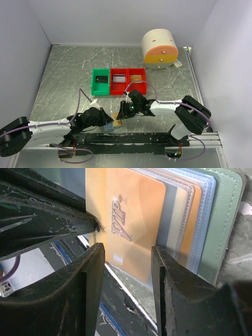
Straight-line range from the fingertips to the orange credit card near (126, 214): 2 centimeters.
